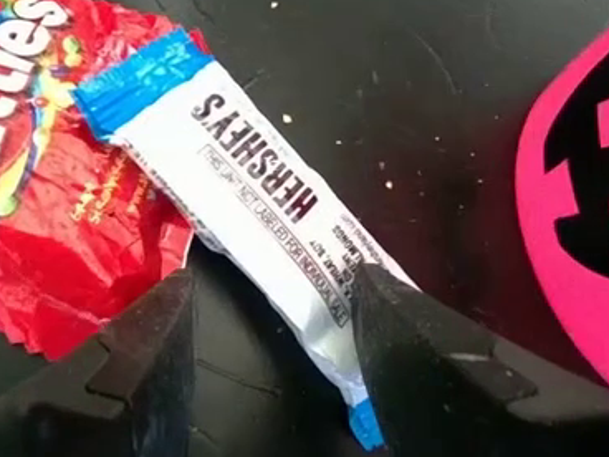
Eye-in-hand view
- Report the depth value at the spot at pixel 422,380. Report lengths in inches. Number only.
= 3.3
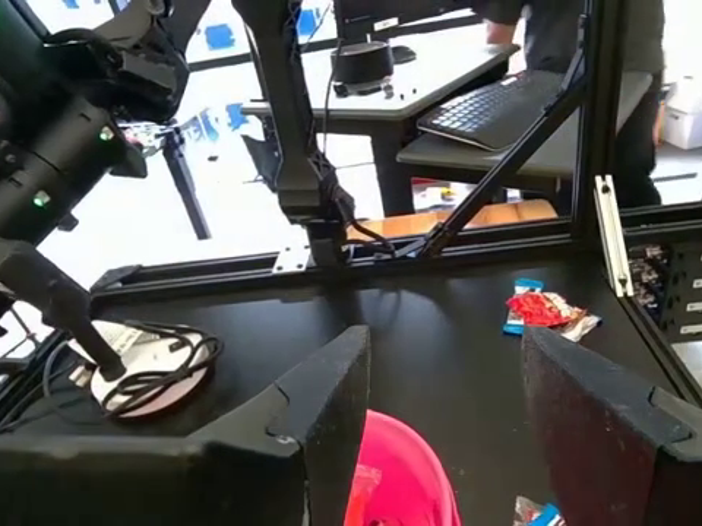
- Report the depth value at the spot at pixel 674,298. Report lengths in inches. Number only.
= 25.1
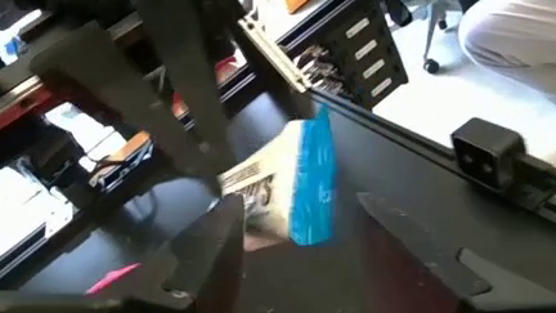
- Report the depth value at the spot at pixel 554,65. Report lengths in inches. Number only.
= 30.2
